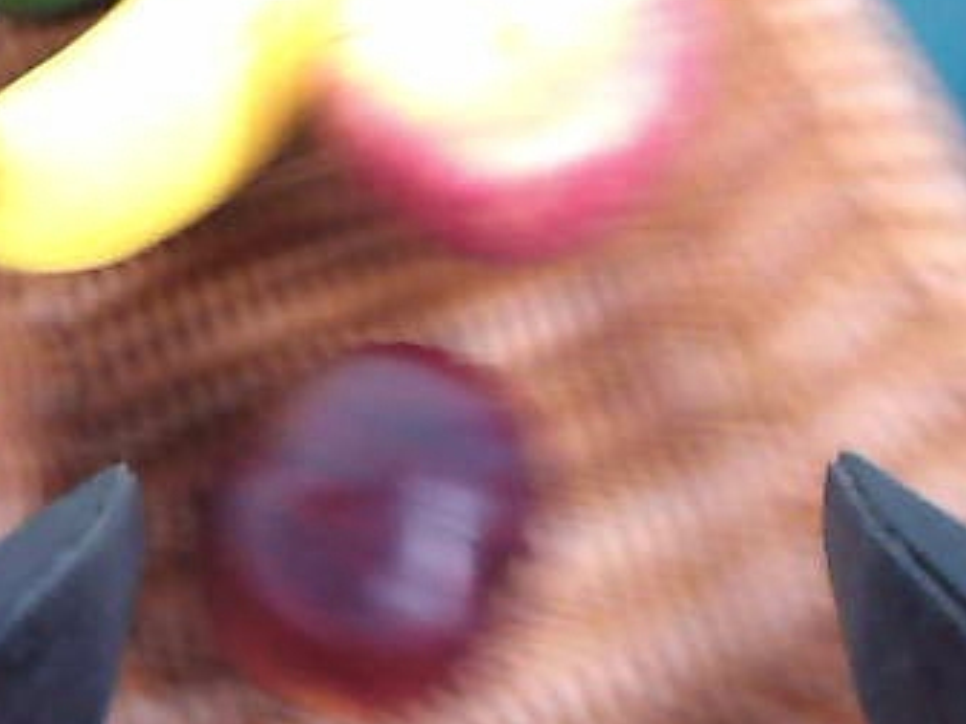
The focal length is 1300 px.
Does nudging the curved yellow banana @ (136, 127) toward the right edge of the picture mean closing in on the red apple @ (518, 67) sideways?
Yes.

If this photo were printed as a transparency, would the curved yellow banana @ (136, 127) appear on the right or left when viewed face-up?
Left.

